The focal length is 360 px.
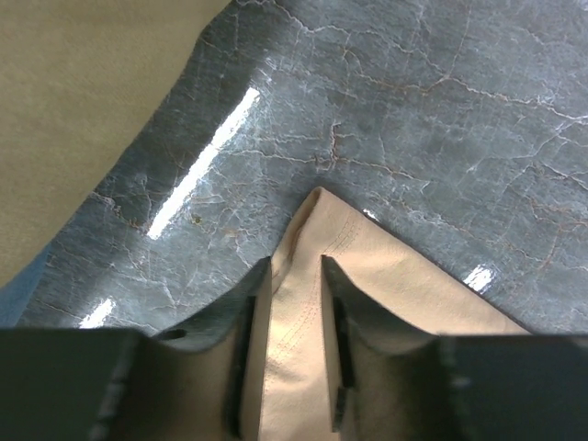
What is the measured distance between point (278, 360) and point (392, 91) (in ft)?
0.44

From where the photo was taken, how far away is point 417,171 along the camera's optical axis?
0.16 m

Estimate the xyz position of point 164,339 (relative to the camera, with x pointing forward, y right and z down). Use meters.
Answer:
(0.069, -0.026, 0.023)

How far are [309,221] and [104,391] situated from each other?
132 millimetres

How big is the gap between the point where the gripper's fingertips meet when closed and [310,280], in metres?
0.02

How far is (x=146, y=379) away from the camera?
3.4 centimetres

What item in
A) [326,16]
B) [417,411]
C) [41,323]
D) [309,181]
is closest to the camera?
[417,411]

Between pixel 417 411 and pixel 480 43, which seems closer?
pixel 417 411

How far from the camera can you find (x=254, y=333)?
84 millimetres

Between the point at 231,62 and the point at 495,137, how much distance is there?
11.6 cm

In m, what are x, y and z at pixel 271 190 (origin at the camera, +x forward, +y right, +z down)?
(0.161, -0.012, -0.014)

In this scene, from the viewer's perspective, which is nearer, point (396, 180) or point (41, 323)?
point (396, 180)

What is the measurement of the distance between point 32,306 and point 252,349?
15.9 cm

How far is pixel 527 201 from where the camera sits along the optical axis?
16.4cm

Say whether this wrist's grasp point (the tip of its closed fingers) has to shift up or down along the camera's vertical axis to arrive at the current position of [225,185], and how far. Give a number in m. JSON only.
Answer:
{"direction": "up", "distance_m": 0.035}

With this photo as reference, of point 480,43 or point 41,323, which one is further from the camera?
point 41,323

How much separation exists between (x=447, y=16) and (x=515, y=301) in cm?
13.8

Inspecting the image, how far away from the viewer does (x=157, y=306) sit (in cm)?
18.0

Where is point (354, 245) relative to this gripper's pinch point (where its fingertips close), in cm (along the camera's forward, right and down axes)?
(1.4, 2.7, -0.8)

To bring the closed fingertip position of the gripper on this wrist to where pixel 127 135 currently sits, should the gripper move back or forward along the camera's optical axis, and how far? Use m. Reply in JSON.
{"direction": "back", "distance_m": 0.069}

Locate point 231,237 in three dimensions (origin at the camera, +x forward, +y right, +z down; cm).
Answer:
(16.8, -3.1, 0.7)

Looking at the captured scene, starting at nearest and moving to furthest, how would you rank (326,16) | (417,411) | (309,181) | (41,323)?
(417,411)
(326,16)
(309,181)
(41,323)

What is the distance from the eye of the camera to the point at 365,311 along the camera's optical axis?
88mm

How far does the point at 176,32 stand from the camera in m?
0.08

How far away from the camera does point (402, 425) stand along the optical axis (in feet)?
0.14

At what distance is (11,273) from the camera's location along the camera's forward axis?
79 mm

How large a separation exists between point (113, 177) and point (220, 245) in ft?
0.18
